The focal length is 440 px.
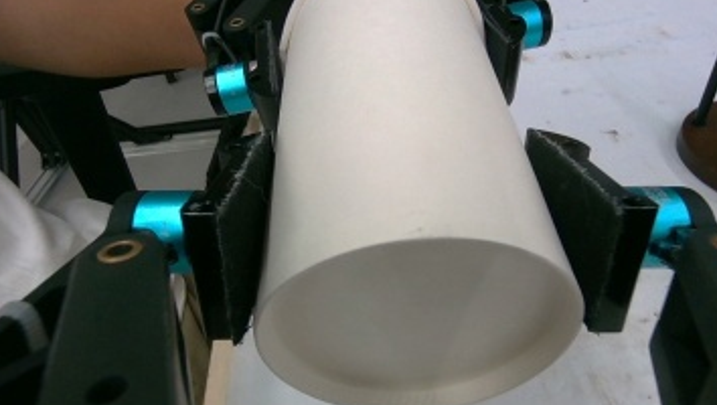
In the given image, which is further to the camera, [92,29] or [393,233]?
[92,29]

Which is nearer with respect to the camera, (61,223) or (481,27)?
(481,27)

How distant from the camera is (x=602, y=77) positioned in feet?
1.164

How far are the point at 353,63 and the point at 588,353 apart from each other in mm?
177

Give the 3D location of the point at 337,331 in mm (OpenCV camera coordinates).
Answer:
(-4, 23, 81)

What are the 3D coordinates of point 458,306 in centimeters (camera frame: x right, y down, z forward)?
(1.8, 1.8, 7.7)

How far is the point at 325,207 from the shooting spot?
7.3 centimetres

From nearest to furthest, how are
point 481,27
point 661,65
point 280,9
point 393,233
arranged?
point 393,233
point 481,27
point 280,9
point 661,65

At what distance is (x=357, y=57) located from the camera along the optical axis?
92mm

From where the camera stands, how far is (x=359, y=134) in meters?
0.078

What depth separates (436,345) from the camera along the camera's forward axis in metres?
0.085

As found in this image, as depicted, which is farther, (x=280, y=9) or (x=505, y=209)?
(x=280, y=9)

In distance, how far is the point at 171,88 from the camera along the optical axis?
5.337ft

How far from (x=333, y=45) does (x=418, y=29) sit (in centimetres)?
1.9

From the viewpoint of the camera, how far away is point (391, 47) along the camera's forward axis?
3.60 inches

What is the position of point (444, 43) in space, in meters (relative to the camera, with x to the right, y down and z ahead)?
(0.019, -0.035, 0.095)

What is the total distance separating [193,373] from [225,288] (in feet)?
0.790

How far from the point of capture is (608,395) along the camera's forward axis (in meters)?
0.184

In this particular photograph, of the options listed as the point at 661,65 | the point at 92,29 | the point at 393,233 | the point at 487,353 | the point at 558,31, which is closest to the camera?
the point at 393,233

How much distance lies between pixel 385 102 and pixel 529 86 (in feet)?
1.052

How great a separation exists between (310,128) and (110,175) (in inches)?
17.52

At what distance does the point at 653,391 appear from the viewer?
0.182 meters

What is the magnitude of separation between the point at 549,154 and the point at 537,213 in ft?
0.079
